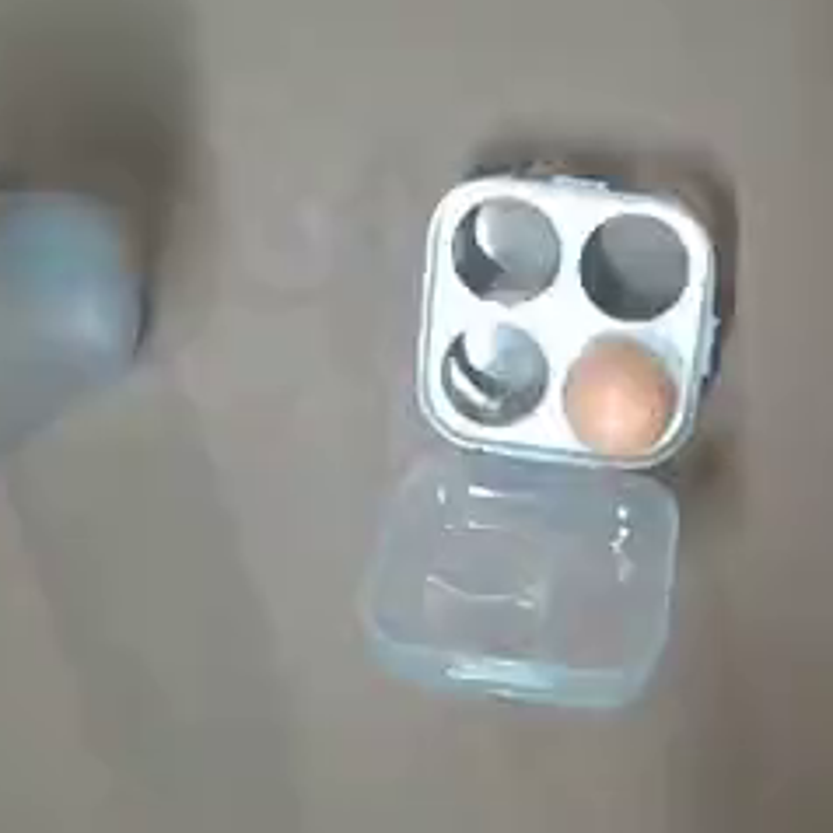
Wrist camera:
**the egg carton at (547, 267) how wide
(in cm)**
I'd put it at 10.9 cm.

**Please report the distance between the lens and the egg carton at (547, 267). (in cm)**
About 51.1 cm.

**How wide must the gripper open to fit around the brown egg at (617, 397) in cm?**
About 4.2 cm.

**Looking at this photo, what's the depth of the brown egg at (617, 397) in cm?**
It's about 48.5 cm away.

